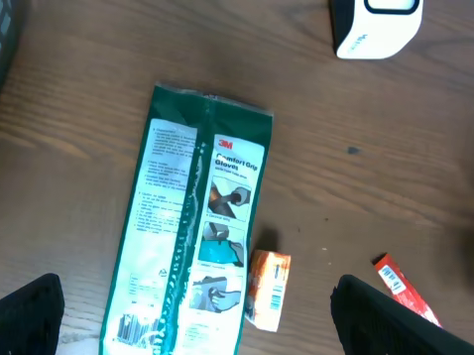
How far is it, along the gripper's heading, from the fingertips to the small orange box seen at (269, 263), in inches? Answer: Roughly 7.2 inches
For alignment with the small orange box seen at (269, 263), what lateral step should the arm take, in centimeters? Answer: 7.4 centimeters to the right
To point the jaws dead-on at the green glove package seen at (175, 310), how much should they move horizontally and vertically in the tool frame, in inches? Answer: 0.8 inches to the left, then 7.0 inches down
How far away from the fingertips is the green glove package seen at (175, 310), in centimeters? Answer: Roughly 23.6 centimeters
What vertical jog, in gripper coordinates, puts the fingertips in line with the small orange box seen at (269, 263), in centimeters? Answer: 14.6 centimeters down
